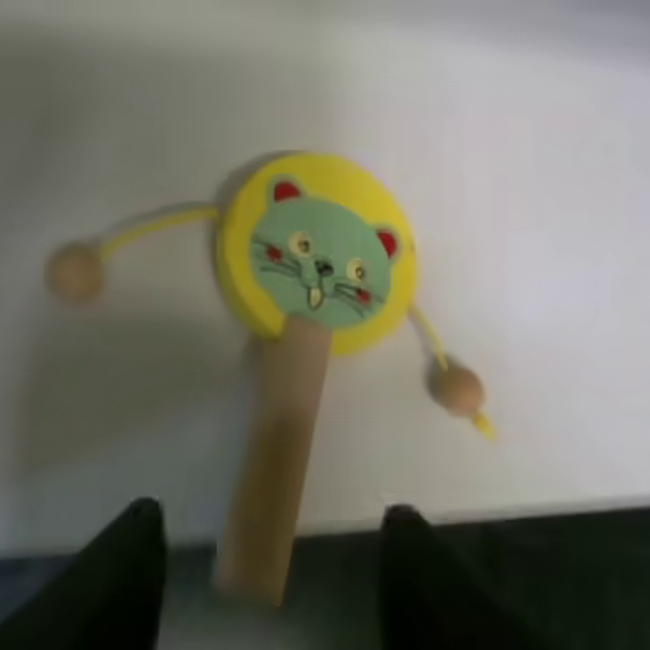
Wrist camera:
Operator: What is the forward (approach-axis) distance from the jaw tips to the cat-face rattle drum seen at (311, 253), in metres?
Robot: 0.082
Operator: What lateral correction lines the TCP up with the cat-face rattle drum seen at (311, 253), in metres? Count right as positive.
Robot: 0.004
